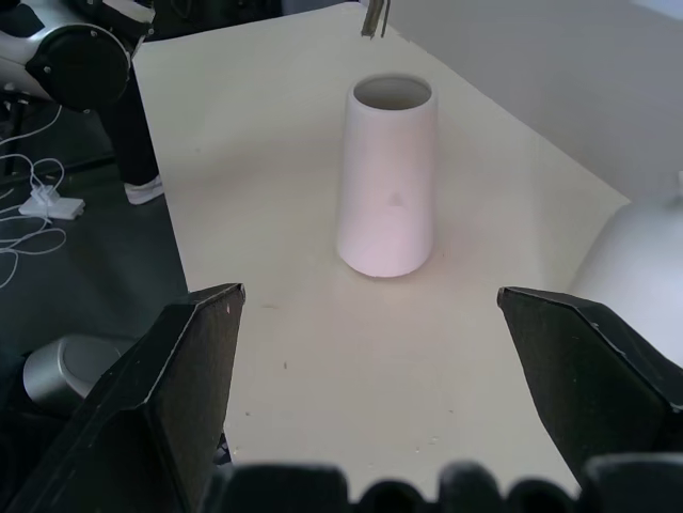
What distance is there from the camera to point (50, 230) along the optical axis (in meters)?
1.41

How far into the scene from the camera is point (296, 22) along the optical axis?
2.418ft

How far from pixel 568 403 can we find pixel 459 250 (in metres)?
0.30

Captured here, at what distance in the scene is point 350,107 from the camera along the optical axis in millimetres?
262

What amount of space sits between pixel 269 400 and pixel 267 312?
2.79 inches

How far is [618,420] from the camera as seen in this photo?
0.07 meters

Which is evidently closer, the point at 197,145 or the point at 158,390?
the point at 158,390

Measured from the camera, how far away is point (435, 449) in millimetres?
258

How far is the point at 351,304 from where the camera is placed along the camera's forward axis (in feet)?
1.09

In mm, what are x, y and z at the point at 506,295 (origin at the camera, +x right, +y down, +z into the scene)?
(42, 10, 103)

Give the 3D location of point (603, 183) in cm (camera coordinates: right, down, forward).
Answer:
(27.2, -7.4, 42.4)

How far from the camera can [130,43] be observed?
30.0cm

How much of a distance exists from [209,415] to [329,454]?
8.06 inches

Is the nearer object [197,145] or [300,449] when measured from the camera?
[300,449]

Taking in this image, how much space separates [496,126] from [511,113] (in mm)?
38

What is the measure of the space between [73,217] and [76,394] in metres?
1.28

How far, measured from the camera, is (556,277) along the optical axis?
344 mm

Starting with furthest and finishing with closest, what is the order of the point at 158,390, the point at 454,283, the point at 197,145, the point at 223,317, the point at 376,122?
the point at 197,145 → the point at 454,283 → the point at 376,122 → the point at 223,317 → the point at 158,390

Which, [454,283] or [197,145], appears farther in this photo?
[197,145]

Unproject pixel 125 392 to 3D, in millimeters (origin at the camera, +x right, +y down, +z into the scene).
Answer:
(-30, 19, 59)

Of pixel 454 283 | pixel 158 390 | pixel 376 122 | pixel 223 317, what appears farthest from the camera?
pixel 454 283

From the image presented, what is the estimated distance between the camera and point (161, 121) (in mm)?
524

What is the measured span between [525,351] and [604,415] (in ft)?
0.08
